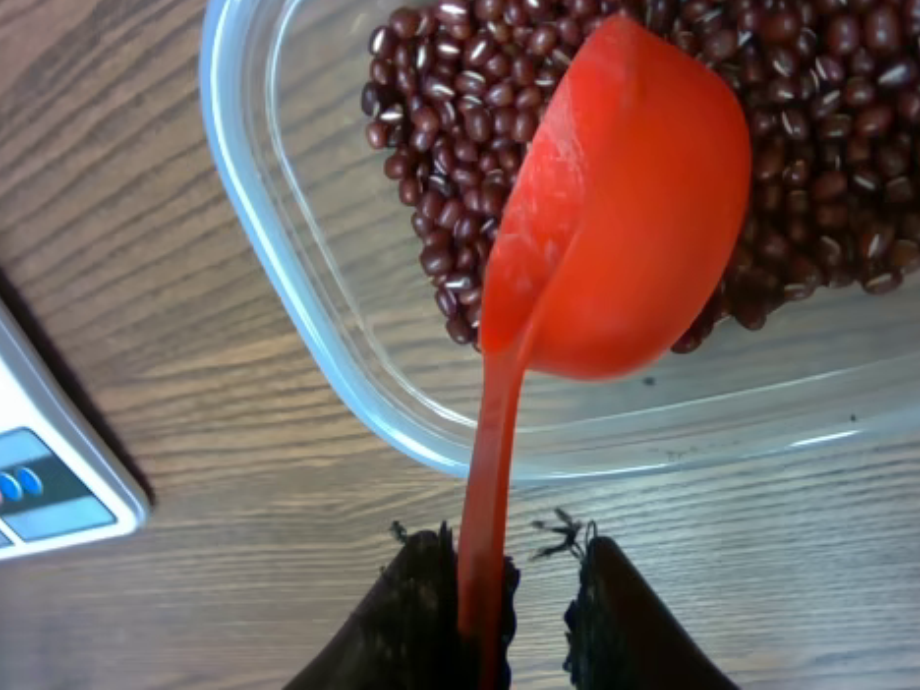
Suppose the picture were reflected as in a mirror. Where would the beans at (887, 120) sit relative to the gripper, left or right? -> left
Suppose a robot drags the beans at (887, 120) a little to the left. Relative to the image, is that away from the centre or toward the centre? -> toward the centre
